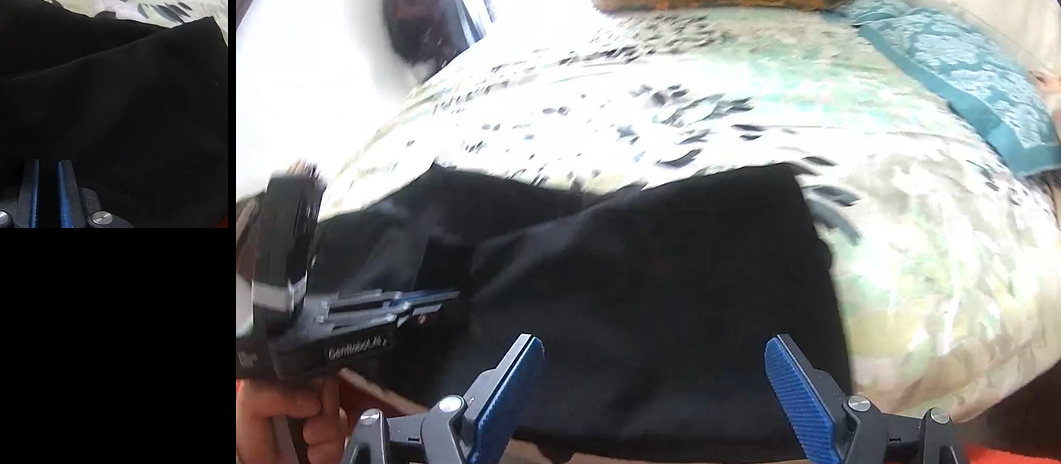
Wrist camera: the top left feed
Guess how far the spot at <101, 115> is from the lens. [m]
About 0.149 metres
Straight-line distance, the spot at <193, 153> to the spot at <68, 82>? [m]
About 0.102 metres
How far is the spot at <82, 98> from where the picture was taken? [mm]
About 145 millimetres
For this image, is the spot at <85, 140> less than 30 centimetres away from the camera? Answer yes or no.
Yes
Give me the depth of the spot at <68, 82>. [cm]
About 14.2 centimetres
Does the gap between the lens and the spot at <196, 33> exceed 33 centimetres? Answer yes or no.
No
